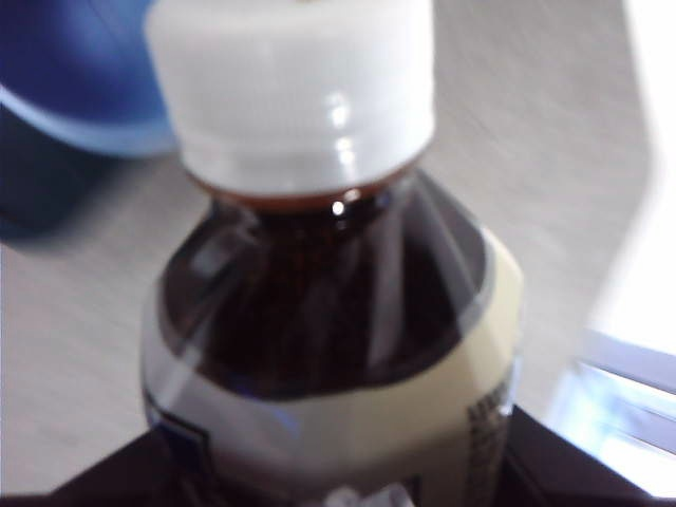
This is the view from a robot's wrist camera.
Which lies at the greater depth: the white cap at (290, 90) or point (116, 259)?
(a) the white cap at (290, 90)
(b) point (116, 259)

b

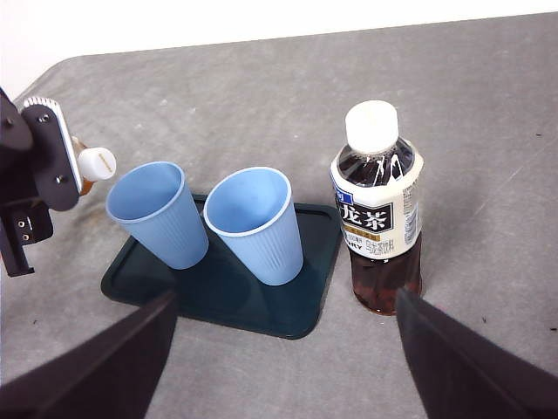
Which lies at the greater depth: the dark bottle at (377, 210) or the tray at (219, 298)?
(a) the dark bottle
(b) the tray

b

